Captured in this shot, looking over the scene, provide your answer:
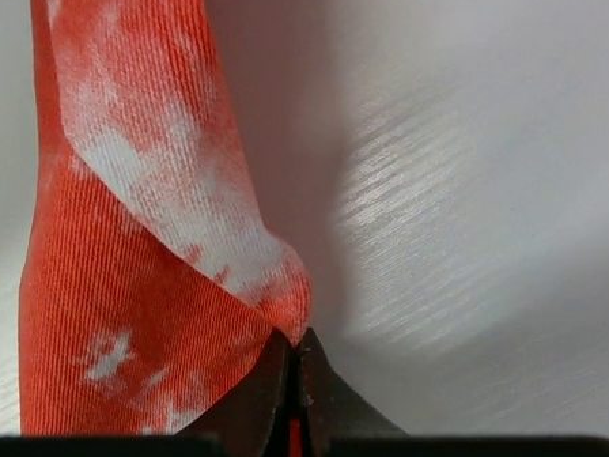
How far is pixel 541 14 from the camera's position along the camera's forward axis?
13.7 centimetres

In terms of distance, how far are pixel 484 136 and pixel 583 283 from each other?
4.5 cm

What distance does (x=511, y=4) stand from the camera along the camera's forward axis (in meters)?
0.139

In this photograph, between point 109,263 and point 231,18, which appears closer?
point 109,263

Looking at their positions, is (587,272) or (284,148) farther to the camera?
(284,148)

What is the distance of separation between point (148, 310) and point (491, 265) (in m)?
0.092

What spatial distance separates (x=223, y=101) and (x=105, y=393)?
0.085 metres

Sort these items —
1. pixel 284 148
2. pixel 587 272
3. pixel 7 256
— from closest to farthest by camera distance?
pixel 587 272
pixel 284 148
pixel 7 256

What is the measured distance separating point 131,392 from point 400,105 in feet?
0.355

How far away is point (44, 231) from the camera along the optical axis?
14.3 cm

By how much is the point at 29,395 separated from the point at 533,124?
6.01 inches

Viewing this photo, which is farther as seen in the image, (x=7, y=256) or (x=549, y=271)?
(x=7, y=256)

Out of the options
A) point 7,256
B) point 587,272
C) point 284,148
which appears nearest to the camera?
point 587,272

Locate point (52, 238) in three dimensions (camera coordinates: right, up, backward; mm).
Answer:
(-68, -3, -141)

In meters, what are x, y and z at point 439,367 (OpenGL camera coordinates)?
(0.036, -0.037, -0.140)

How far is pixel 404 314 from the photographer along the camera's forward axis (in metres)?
0.144

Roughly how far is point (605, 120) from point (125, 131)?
11.9 cm

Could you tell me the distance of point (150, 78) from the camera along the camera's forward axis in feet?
0.439

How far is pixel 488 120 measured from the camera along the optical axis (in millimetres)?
139

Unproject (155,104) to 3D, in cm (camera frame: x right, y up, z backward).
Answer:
(-3.7, 3.1, -13.4)

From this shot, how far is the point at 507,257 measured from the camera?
13.7 centimetres

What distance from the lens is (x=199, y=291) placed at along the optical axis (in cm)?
14.6

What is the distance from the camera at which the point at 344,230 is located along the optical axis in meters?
0.149
